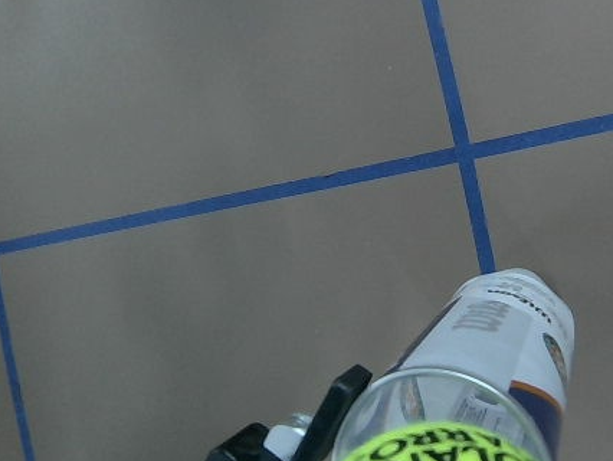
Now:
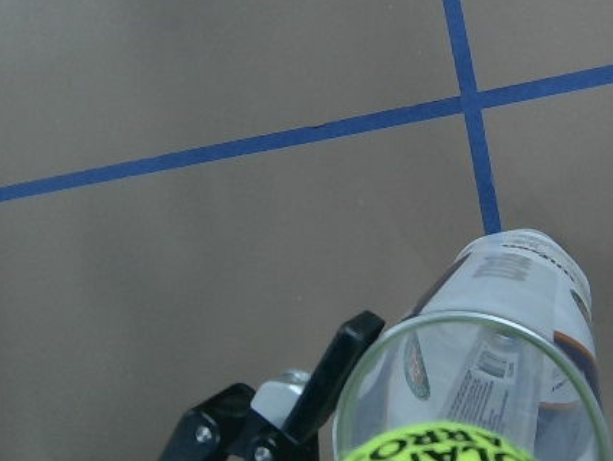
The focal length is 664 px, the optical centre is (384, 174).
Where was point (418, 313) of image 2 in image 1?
[400, 366]
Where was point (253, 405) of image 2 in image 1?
[266, 444]
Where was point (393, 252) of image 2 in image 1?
[398, 289]
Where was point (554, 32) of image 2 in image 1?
[537, 89]
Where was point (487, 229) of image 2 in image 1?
[482, 267]
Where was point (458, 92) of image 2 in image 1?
[452, 144]
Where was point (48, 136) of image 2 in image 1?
[87, 186]
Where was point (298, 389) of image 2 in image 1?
[302, 431]
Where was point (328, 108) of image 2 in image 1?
[336, 159]
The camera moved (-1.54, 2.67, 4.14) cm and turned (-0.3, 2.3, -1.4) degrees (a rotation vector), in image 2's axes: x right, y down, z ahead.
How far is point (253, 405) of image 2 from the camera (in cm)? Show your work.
In image 1: (266, 444)
Lens distortion: small
With the camera's turn undone = (266, 444) rotated by (0.3, -2.3, 1.4) degrees = (232, 439)
Parallax in y = 439 − 405 = 34 px
Pixels from centre = 439 − 174 = 265 px
Depth = (focal length × move down − pixels from centre × move ahead) ÷ parallax = (664 × 2.67 − 265 × 4.14) ÷ 34 = (1772.88 − 1097.1) ÷ 34 = 675.78 ÷ 34 = 19.9 cm
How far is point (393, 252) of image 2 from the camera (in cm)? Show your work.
In image 1: (398, 289)
Lens distortion: small
With the camera's turn undone = (398, 289) rotated by (0.3, -2.3, 1.4) degrees = (369, 285)
Parallax in y = 285 − 252 = 33 px
Pixels from centre = 285 − 174 = 111 px
Depth = (focal length × move down − pixels from centre × move ahead) ÷ parallax = (664 × 2.67 − 111 × 4.14) ÷ 33 = (1772.88 − 459.54) ÷ 33 = 1313.34 ÷ 33 = 39.8 cm
